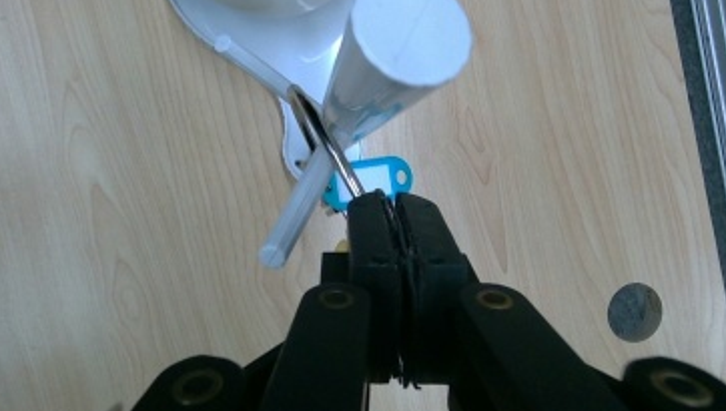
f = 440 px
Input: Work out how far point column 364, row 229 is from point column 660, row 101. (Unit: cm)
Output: 37.9
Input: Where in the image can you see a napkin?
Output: not visible
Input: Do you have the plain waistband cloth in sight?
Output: no
